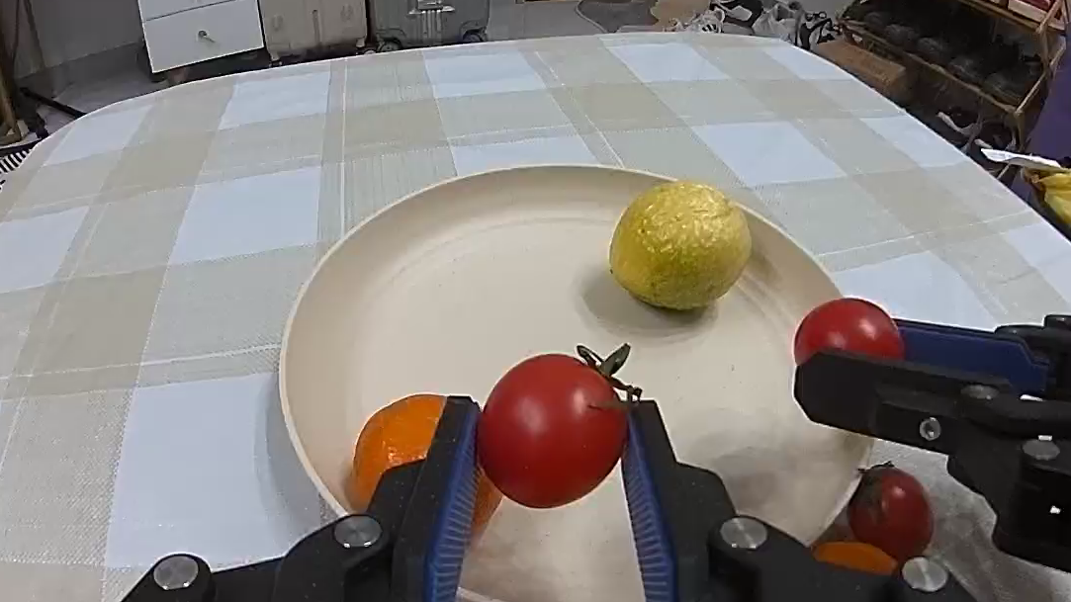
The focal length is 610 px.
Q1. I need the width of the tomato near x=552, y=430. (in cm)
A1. About 3.1 centimeters

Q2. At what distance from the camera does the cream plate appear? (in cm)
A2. About 30.3 centimeters

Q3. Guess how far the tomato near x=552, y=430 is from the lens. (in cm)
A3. About 11.1 centimeters

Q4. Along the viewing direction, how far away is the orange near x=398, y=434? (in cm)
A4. About 18.2 centimeters

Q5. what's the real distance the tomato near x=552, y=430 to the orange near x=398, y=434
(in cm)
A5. About 8.9 centimeters

